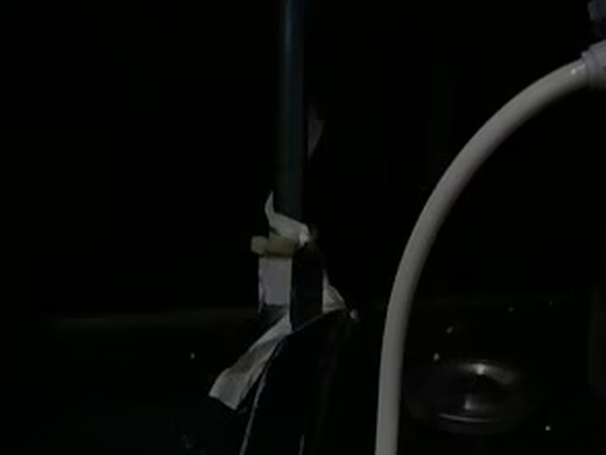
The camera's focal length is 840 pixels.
Check whether the distance from the camera to the spot at 278,251 exceeds 90 centimeters. Reply YES or NO.
=> NO
how far away is the spot at 536,100 from the camera in this shot
(in centimetres)
=> 31.6 centimeters
Which of these is closer to the viewer: the spot at 596,313 or the spot at 480,143?
=> the spot at 480,143
